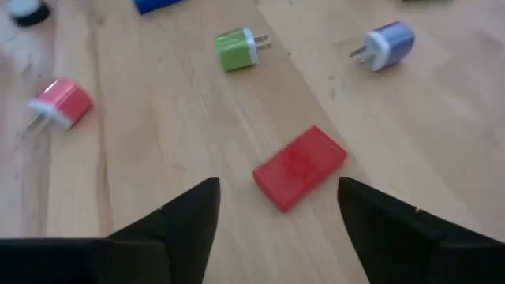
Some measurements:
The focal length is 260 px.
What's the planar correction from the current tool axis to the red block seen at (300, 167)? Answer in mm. 22 millimetres to the right and 23 millimetres down.
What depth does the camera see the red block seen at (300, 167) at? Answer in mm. 179 millimetres.
